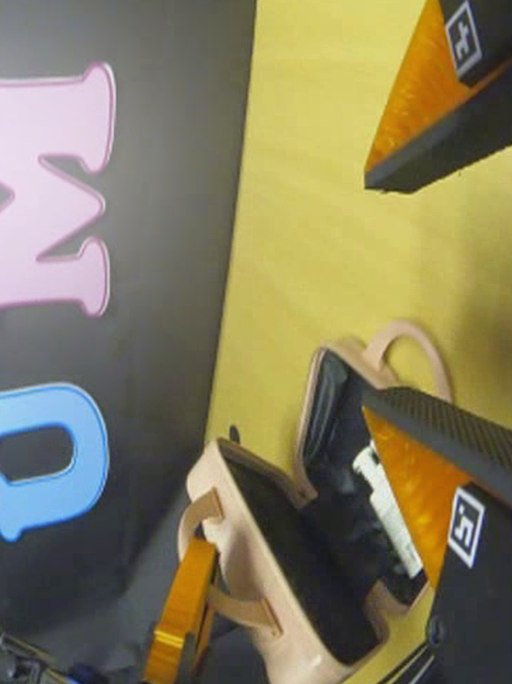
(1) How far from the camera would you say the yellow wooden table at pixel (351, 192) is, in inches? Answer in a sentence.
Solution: Along the camera's viewing axis, the yellow wooden table at pixel (351, 192) is 20.4 inches out.
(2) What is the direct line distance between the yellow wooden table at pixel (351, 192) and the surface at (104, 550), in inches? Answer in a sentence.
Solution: The 3D distance between the yellow wooden table at pixel (351, 192) and the surface at (104, 550) comes to 34.4 inches.
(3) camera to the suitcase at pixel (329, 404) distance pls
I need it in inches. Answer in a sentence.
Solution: From the lens, the suitcase at pixel (329, 404) is about 20.2 inches away.
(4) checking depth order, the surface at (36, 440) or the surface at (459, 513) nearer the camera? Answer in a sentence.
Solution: The nearer to the camera, of the surface at (36, 440) and the surface at (459, 513), is the surface at (459, 513).
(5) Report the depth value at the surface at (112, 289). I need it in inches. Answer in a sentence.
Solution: In this image, the depth of the surface at (112, 289) is roughly 25.4 inches.
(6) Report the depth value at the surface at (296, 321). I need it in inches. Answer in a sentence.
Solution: The range from the camera to the surface at (296, 321) is 25.7 inches.
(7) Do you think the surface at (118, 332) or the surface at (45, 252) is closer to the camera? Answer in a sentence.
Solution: Looking at the surface at (118, 332) and the surface at (45, 252), what sits nearer the lens is the surface at (45, 252).
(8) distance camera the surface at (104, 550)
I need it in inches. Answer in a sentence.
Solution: By my estimate, the surface at (104, 550) is 31.0 inches from the camera.
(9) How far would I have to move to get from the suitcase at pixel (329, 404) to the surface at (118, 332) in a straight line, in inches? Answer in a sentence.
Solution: Going straight from the suitcase at pixel (329, 404) to the surface at (118, 332) covers 16.2 inches.
